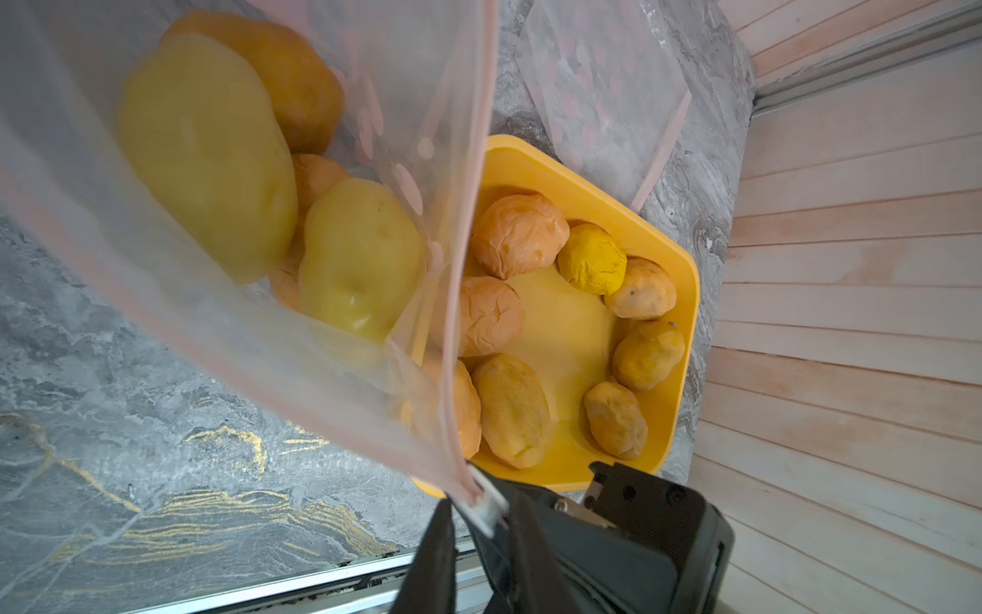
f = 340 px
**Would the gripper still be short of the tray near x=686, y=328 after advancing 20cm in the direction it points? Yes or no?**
yes

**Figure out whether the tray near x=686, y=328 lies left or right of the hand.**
right

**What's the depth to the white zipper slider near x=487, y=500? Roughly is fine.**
10cm

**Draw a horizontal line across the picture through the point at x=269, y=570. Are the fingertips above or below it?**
above

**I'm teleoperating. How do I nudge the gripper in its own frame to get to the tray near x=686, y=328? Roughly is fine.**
right 24cm, then down 11cm, then forward 29cm

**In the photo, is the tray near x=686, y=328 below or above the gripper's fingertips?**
above

